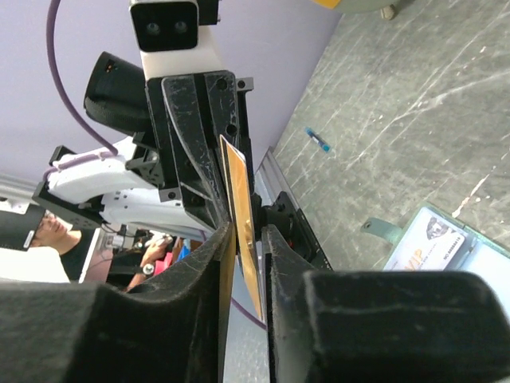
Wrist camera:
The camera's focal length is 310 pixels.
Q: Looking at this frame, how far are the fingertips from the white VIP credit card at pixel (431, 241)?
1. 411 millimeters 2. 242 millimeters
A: 2
